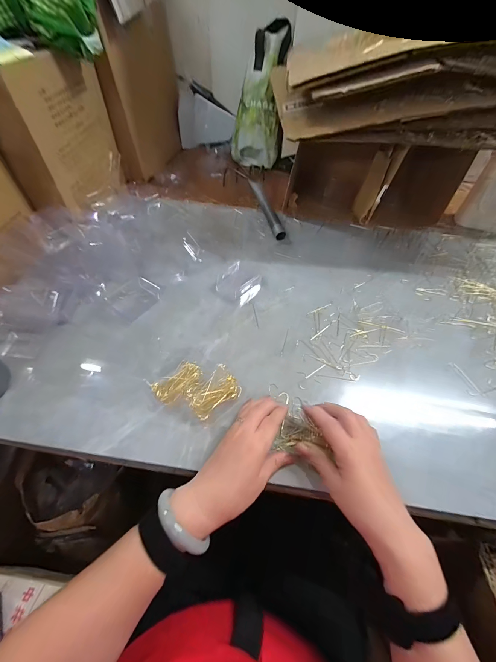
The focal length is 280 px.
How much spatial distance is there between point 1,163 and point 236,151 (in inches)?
22.70

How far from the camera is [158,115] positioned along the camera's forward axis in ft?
2.633

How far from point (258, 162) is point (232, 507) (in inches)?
34.10

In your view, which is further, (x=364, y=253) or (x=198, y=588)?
(x=364, y=253)

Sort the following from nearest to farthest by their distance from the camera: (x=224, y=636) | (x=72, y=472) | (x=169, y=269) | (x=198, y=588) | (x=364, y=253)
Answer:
1. (x=224, y=636)
2. (x=198, y=588)
3. (x=169, y=269)
4. (x=364, y=253)
5. (x=72, y=472)

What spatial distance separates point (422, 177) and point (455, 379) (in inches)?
20.80

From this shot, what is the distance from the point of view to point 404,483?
343 mm

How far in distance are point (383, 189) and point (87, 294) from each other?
0.630 metres

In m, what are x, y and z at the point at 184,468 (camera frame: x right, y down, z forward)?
(-0.076, 0.165, 0.341)

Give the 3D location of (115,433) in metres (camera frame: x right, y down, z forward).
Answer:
(-0.170, 0.131, 0.364)

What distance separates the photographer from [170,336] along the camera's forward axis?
45.5 centimetres

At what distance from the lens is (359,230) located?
0.658m

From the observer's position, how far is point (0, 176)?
477 millimetres

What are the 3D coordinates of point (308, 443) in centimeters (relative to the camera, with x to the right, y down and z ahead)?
(7.0, 13.0, 32.9)

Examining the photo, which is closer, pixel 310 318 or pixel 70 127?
pixel 310 318

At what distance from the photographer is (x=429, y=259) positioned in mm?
601

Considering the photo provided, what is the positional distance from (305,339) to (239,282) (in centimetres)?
16.5

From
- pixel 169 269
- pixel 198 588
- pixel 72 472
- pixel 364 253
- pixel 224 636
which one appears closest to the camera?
pixel 224 636

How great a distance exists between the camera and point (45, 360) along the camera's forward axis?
0.429 m

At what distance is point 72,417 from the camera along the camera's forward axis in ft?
1.247

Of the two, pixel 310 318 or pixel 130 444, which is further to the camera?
pixel 310 318

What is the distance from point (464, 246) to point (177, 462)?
29.12 inches

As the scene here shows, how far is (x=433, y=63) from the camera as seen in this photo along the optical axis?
1.315 ft
